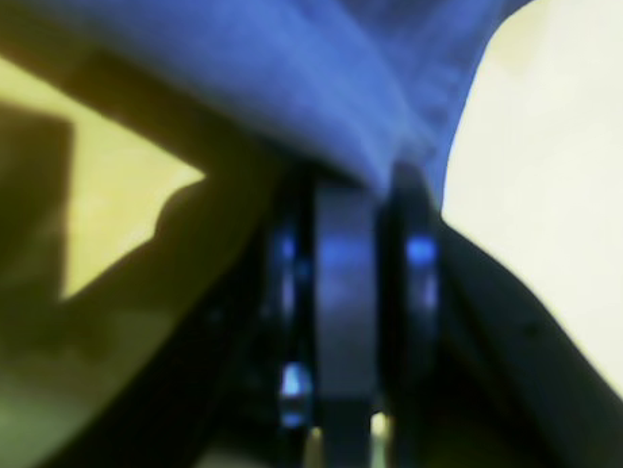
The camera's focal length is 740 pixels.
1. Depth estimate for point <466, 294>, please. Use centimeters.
Approximately 8.7 cm
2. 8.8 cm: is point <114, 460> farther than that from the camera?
No
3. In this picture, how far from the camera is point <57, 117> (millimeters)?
Approximately 103 mm
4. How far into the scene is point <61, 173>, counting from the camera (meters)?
Approximately 0.106 m
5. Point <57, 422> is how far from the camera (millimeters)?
Approximately 113 mm
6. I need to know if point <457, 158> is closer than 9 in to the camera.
Yes
